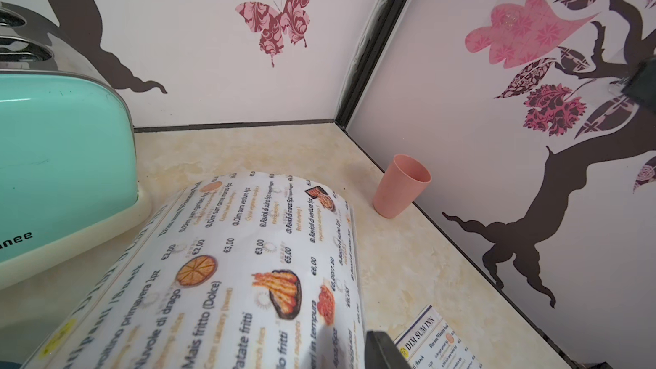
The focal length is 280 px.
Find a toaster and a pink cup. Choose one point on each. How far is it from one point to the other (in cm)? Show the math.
Toaster: at (18, 176), depth: about 23.1 cm
Pink cup: at (405, 179), depth: about 49.7 cm
Offset in the image plane: about 41.4 cm
Depth offset = 49.7 - 23.1 = 26.6 cm
Distance = sqrt(offset in the image plane^2 + depth offset^2) = sqrt(41.4^2 + 26.6^2) = 49.2 cm
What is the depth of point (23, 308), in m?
0.27
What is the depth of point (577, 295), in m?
0.51
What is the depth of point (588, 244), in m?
0.49
